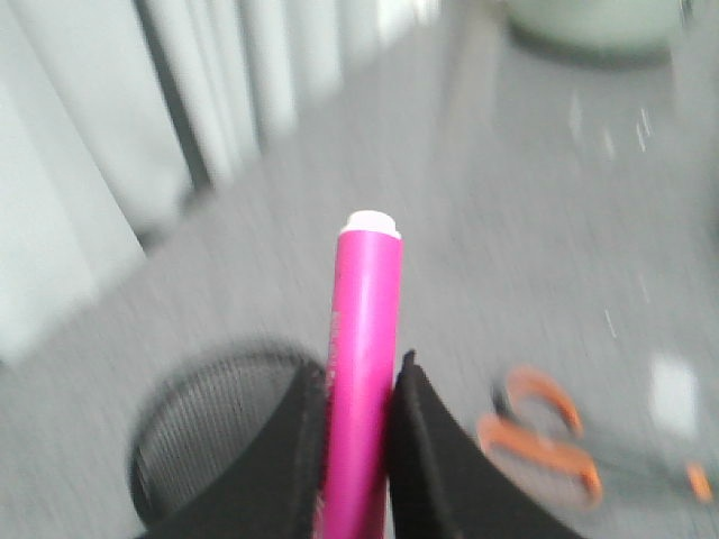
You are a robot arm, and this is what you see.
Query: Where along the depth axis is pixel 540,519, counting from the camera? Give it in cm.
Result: 6.5 centimetres.
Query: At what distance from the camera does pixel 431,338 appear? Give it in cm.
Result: 37.7 centimetres.
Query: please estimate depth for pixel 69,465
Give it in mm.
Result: 308 millimetres.
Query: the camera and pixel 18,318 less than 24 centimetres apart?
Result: No.
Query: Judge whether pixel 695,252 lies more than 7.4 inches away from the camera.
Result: Yes.
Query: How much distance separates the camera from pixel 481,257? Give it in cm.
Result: 44.2 centimetres.
